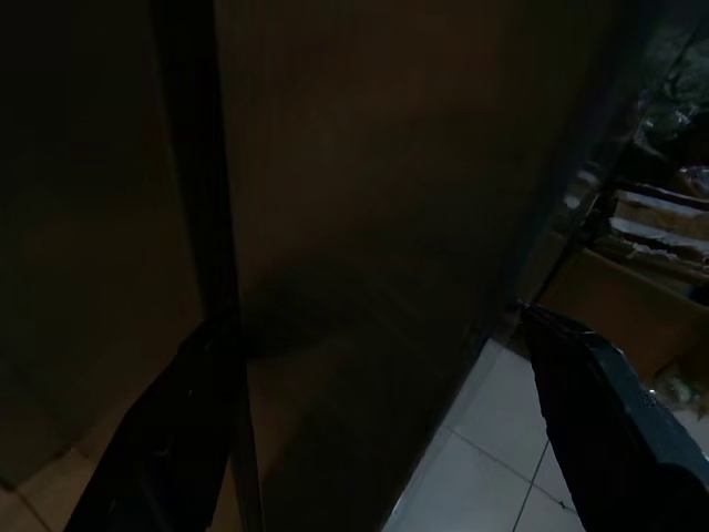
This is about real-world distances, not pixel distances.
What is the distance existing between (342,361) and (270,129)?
4.9cm

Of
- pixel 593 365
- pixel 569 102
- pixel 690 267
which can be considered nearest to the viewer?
pixel 569 102

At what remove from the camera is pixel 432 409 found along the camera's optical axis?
8.9 centimetres

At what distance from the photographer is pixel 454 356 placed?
3.09 inches

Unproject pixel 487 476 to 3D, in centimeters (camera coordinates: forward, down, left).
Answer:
(95.1, 45.2, -28.8)

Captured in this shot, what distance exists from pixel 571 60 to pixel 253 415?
4.36 inches

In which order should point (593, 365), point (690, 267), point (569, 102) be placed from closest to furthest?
point (569, 102) → point (593, 365) → point (690, 267)

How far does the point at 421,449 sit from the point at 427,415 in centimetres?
1.4

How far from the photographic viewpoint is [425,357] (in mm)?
82

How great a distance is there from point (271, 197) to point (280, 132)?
1.2cm

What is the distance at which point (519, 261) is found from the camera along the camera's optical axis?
0.068 m

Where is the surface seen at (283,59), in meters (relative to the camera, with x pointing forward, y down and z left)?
(0.068, -0.032, 0.011)

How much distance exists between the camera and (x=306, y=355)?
0.098 m

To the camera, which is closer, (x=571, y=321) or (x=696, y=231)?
(x=571, y=321)

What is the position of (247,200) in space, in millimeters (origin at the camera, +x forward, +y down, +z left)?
(83, -12, 20)

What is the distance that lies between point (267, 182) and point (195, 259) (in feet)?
0.097

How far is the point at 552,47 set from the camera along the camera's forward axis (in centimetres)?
5.3

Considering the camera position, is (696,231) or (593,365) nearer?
(593,365)

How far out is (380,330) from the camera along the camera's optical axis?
8.5 centimetres

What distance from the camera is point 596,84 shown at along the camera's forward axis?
0.053 m

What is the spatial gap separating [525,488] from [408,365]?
103.2 centimetres

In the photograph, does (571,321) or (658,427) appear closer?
(658,427)

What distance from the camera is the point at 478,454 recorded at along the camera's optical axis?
3.252 ft
